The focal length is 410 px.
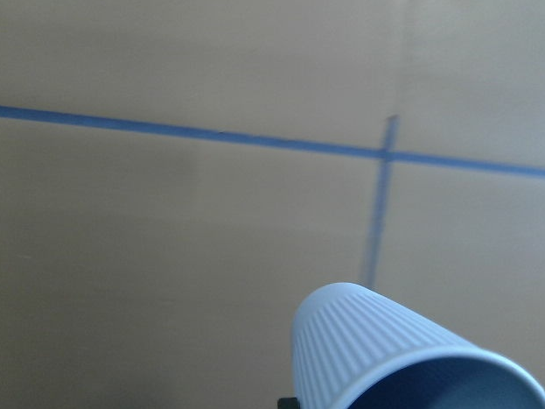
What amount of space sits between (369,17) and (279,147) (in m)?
0.156

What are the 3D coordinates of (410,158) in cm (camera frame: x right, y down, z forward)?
(14.2, -4.8, 41.6)

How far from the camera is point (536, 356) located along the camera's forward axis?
457mm

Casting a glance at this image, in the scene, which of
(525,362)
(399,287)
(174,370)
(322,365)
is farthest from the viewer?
(525,362)

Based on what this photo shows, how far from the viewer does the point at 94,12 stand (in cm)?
36.4

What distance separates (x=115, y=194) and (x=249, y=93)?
158 millimetres

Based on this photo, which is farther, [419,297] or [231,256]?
[419,297]

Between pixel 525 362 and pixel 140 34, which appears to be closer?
pixel 140 34

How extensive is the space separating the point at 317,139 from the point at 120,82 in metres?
0.191

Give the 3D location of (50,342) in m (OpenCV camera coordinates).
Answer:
(-0.208, 0.129, 0.380)

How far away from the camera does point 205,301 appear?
39.8cm

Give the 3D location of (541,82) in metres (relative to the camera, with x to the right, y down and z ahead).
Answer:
(0.287, -0.130, 0.431)

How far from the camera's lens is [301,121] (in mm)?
398

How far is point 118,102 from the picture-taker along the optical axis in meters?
0.373

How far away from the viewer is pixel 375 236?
0.418m

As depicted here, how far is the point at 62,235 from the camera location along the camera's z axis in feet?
1.229

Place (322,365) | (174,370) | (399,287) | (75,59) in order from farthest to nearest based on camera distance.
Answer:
(399,287) > (174,370) > (75,59) > (322,365)

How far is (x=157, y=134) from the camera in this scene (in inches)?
14.95

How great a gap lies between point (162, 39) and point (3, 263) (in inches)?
9.83

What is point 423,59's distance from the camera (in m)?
0.411

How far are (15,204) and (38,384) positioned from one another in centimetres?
17.0

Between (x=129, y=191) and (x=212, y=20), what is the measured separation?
176 mm

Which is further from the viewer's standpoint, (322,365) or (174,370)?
(174,370)
